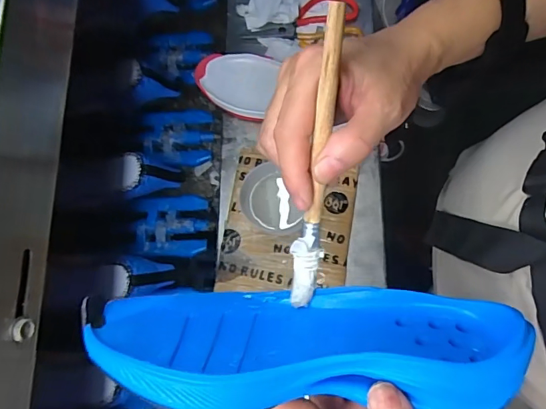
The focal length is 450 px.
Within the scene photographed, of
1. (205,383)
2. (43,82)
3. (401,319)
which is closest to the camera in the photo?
(205,383)

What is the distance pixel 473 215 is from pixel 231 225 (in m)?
0.39

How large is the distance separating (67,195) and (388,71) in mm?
596

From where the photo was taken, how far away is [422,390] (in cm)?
22.7

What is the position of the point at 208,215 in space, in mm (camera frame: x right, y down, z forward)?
(-99, 17, 723)

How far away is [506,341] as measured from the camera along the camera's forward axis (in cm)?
23.4

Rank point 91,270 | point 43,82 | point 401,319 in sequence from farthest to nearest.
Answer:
1. point 43,82
2. point 91,270
3. point 401,319

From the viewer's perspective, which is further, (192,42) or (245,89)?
(192,42)

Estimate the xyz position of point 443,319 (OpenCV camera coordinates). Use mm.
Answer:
(108, 73, 276)

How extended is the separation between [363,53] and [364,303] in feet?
0.51

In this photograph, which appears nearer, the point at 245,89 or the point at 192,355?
the point at 192,355

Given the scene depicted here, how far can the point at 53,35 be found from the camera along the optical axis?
0.69 m

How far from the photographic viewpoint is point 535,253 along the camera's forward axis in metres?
0.27

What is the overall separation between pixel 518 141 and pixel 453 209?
80 mm

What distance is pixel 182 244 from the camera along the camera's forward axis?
713 millimetres

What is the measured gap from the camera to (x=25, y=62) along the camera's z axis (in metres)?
0.69

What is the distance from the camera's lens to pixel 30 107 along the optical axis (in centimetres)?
70.5

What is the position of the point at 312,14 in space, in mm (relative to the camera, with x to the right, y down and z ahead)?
(66, -318, 735)

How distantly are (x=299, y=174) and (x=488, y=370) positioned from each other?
0.474 feet

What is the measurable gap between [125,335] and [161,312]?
0.03m

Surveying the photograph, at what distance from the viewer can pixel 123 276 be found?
62.5cm

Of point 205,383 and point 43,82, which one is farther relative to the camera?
point 43,82

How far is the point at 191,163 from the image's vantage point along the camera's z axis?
74.0cm
